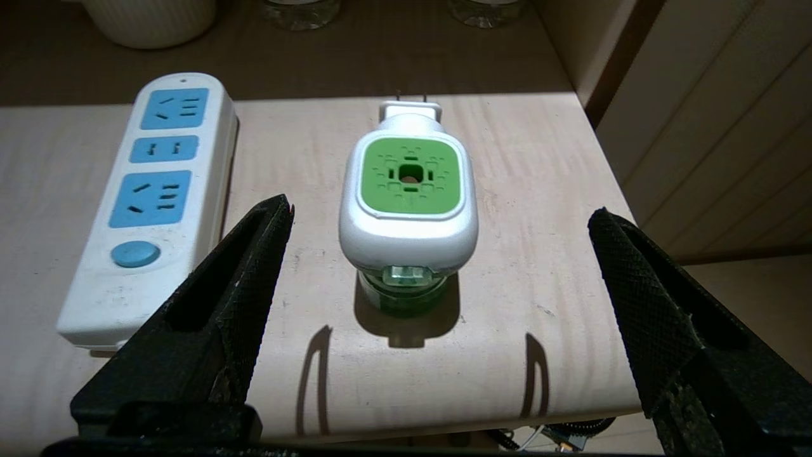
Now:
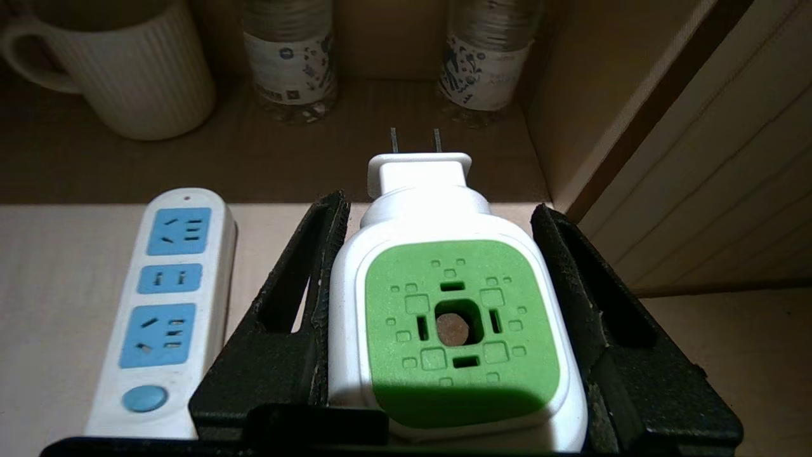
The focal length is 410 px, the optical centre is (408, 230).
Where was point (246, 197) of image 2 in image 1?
[247, 95]
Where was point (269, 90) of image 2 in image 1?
out of view
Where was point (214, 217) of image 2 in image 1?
[212, 96]
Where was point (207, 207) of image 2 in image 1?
[204, 88]
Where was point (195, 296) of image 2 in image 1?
[191, 164]
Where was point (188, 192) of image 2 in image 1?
[184, 76]
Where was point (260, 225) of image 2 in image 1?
[262, 117]
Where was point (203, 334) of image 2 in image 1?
[200, 197]
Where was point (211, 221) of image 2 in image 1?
[209, 100]
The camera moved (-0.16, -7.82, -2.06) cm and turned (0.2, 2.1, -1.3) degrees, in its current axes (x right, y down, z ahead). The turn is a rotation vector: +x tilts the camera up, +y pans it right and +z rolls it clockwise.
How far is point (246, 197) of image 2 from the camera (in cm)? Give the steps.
Same point in image 1: (247, 95)
Lens distortion: small
Without the rotation = (247, 95) rotated by (-0.2, -2.1, 1.3) degrees = (233, 91)
Shift in y = 91 - 197 = -106 px
Pixels from centre = 91 - 230 = -139 px
Depth = (focal length × move down - pixels from centre × move ahead) / shift = (410 × (-7.82) - (-139) × (-2.06)) / (-106) = (-3206.2 - 286.34) / (-106) = -3492.54 / (-106) = 32.9 cm
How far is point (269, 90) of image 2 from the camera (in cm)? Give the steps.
Same point in image 1: out of view, so can't triangulate
Depth ≈ 33.9 cm
